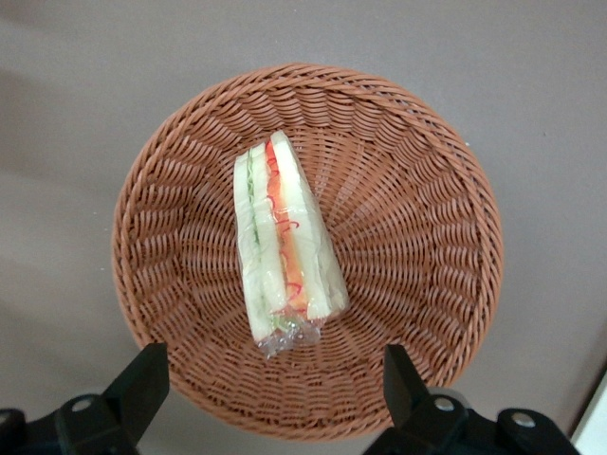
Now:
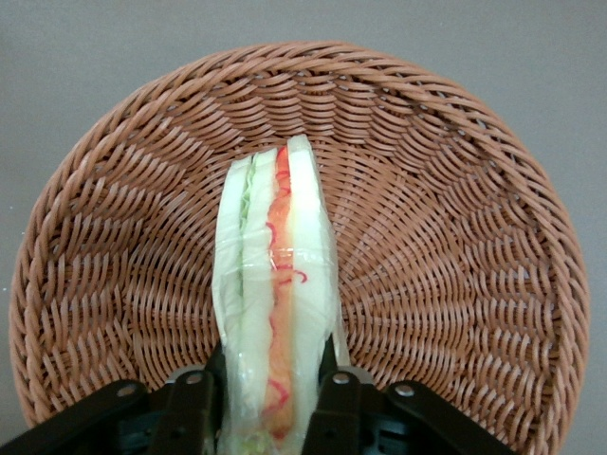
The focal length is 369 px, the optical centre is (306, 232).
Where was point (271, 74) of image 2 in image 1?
[249, 94]
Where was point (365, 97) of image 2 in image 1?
[317, 96]
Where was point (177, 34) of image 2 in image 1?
[181, 66]
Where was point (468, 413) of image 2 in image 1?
[435, 310]
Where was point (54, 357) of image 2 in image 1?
[146, 305]
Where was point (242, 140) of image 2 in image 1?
[240, 139]
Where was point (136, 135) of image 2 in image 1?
[168, 152]
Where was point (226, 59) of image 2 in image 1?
[216, 90]
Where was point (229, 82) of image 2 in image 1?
[222, 105]
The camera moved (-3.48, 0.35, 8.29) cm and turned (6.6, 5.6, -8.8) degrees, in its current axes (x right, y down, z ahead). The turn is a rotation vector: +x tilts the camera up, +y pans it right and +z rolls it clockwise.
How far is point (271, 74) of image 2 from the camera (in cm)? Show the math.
In image 1: (249, 94)
Lens distortion: small
Without the rotation = (249, 94) rotated by (-6.6, -5.6, 8.8) degrees = (233, 129)
Shift in y = 129 - 74 = 55 px
Pixels from centre = 129 - 232 = -103 px
Depth = (focal length * move down - pixels from centre * move ahead) / shift = (369 * 0.35 - (-103) * 8.29) / 55 = (129.15 - (-853.87)) / 55 = 983.02 / 55 = 17.9 cm
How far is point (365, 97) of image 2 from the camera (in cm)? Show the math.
In image 1: (317, 96)
Lens distortion: small
Without the rotation = (317, 96) rotated by (-6.6, -5.6, 8.8) degrees = (298, 143)
Shift in x = 298 - 365 = -67 px
Pixels from centre = 298 - 306 = -8 px
Depth = (focal length * move right - pixels from centre * move ahead) / shift = (369 * (-3.48) - (-8) * 8.29) / (-67) = (-1284.12 - (-66.32)) / (-67) = -1217.8 / (-67) = 18.2 cm
